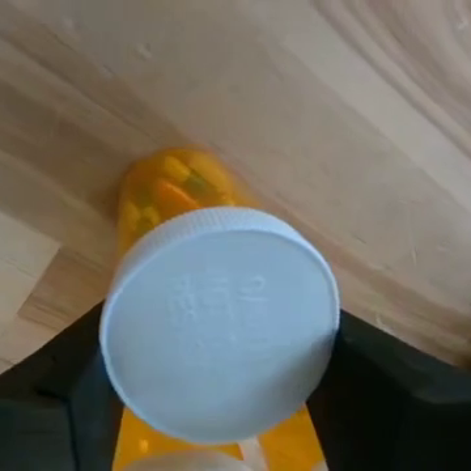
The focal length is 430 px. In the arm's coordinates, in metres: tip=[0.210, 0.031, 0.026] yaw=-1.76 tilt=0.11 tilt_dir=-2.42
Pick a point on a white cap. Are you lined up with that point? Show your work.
White cap: at (221, 314)
Spot straight below the gripper: (215, 308)
Gap right in the picture ~ -0.004 m
Gap up in the picture ~ 0.017 m
Picture right, in the arm's axes = (cos(yaw), sin(yaw)) = (cos(-1.76), sin(-1.76)) = (-0.188, -0.982)
Picture up, in the arm's axes = (-sin(yaw), cos(yaw)) = (0.982, -0.188)
Move = gap right * picture right + gap up * picture up = -0.004 * (-0.188, -0.982) + 0.017 * (0.982, -0.188) = (0.017, 0.001) m
Goal = tip + move = (0.210, 0.031) + (0.017, 0.001) = (0.227, 0.032) m
Distance to move = sqrt(0.017**2 + 0.001**2) = 0.017 m
Lined up (within 0.02 m)? 0.017 < 0.02, so yes
